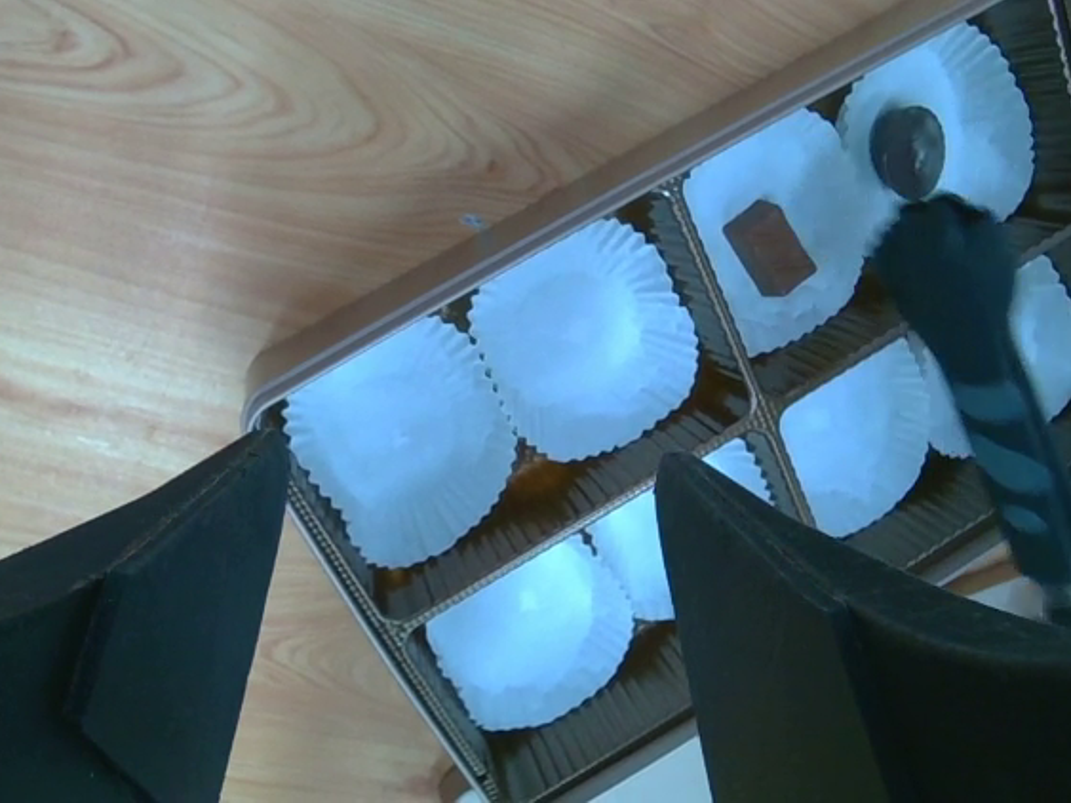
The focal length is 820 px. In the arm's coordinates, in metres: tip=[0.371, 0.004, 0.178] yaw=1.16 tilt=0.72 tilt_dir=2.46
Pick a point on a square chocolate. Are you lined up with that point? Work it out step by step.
Square chocolate: pixel (769, 248)
Going straight down, the gripper lands at: (392, 350)
Error right in the image ≈ 0.152 m
Error up in the image ≈ 0.030 m
Image right, in the arm's axes = (cos(yaw), sin(yaw)) = (cos(1.16), sin(1.16)) = (0.399, 0.917)
Image up, in the arm's axes = (-sin(yaw), cos(yaw)) = (-0.917, 0.399)
Move = error right × image right + error up × image up = 0.152 × (0.399, 0.917) + 0.030 × (-0.917, 0.399) = (0.033, 0.151) m
Goal = tip + move = (0.371, 0.004) + (0.033, 0.151) = (0.404, 0.155) m
Distance to move = √(0.033² + 0.151²) = 0.155 m
Lined up (within 0.02 m)? 0.155 ≥ 0.02, so no
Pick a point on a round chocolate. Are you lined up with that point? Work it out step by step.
Round chocolate: pixel (910, 151)
Going straight down, the gripper lands at: (392, 350)
Error right in the image ≈ 0.204 m
Error up in the image ≈ 0.068 m
Image right, in the arm's axes = (cos(yaw), sin(yaw)) = (cos(1.16), sin(1.16)) = (0.399, 0.917)
Image up, in the arm's axes = (-sin(yaw), cos(yaw)) = (-0.917, 0.399)
Move = error right × image right + error up × image up = 0.204 × (0.399, 0.917) + 0.068 × (-0.917, 0.399) = (0.019, 0.214) m
Goal = tip + move = (0.371, 0.004) + (0.019, 0.214) = (0.390, 0.218) m
Distance to move = √(0.019² + 0.214²) = 0.215 m
Lined up (within 0.02 m)? 0.215 ≥ 0.02, so no
